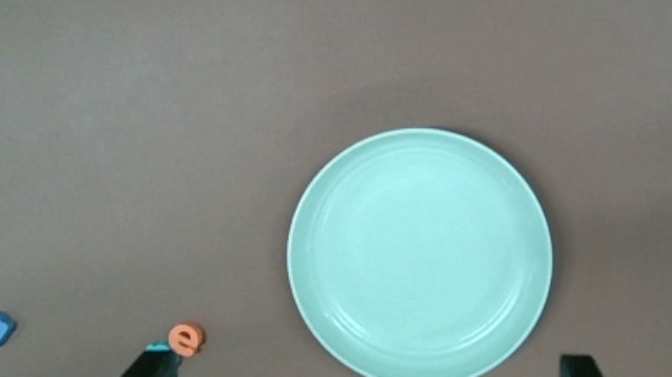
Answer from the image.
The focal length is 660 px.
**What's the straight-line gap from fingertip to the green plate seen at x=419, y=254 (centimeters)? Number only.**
34.7

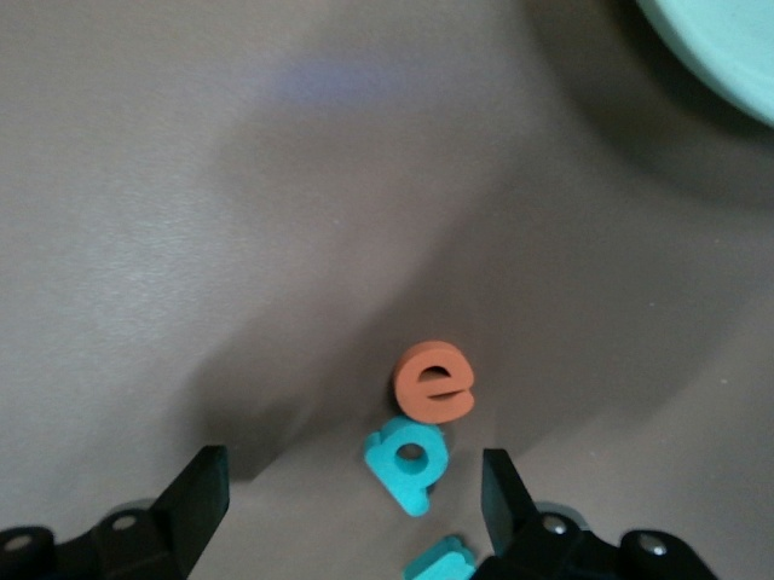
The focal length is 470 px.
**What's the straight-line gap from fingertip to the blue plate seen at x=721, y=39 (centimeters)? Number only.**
17.0

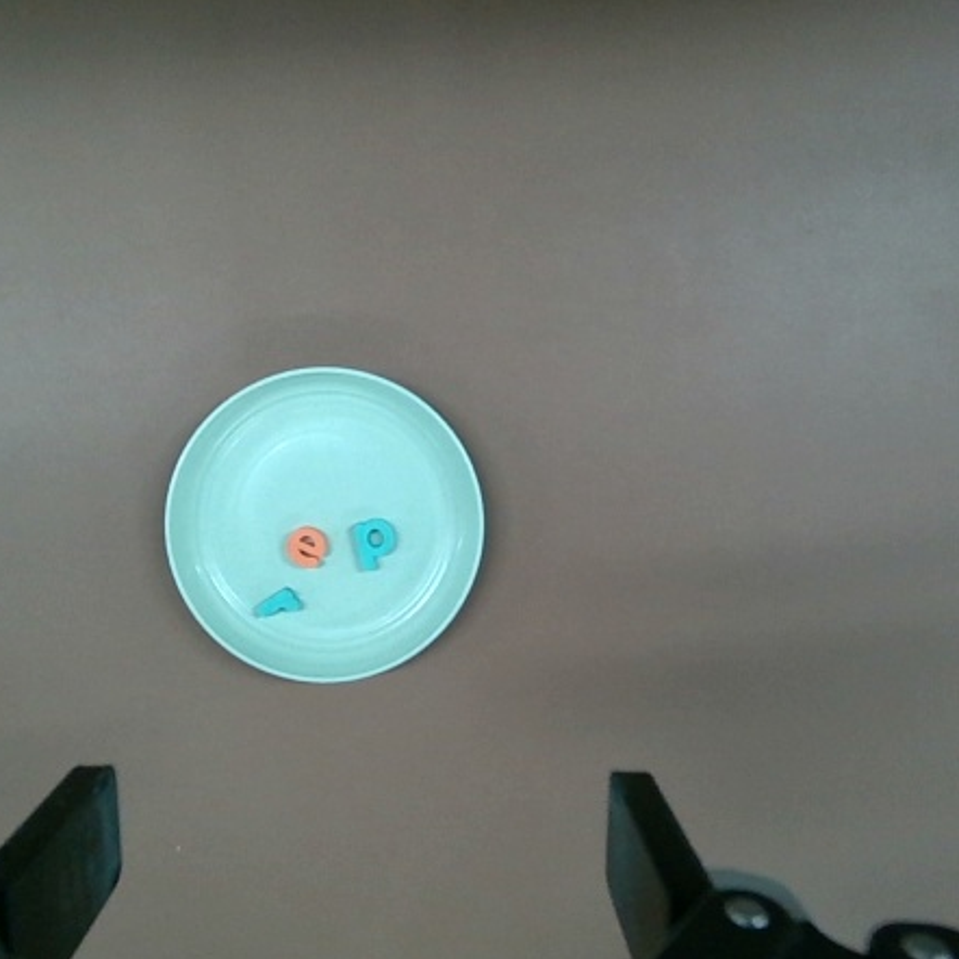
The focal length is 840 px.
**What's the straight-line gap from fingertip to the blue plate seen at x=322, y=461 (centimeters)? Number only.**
39.0

